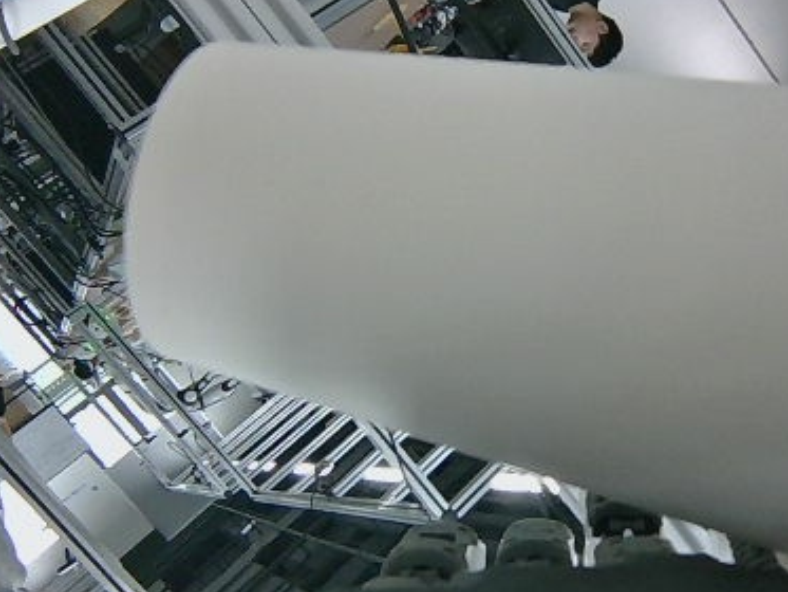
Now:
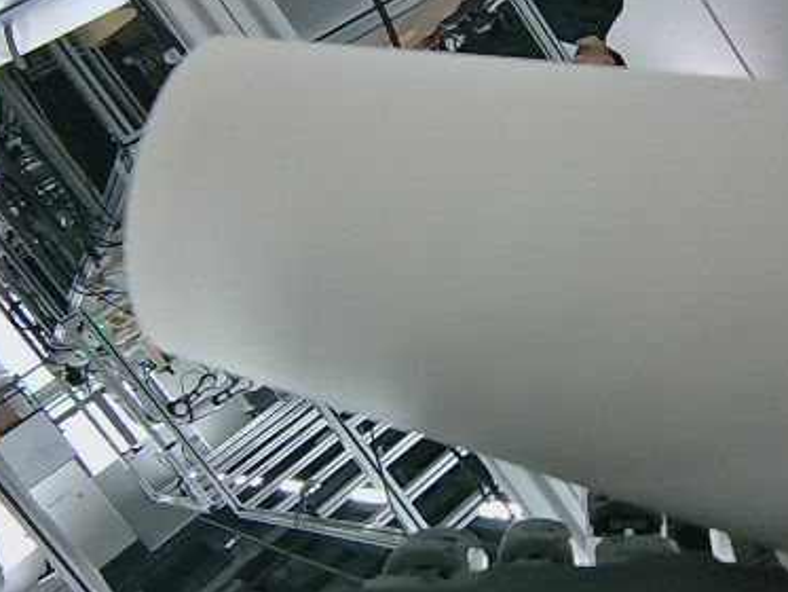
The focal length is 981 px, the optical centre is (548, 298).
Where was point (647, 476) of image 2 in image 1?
moved
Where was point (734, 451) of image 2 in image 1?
moved
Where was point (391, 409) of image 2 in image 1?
moved
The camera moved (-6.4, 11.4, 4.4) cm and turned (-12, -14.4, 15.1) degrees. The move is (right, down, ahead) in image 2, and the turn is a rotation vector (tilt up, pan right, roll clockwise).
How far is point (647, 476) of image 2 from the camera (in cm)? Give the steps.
Same point in image 1: it moved, so can't triangulate
Estimated depth ≈ 12.6 cm
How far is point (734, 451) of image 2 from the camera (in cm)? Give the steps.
Same point in image 1: it moved, so can't triangulate
Estimated depth ≈ 11.7 cm
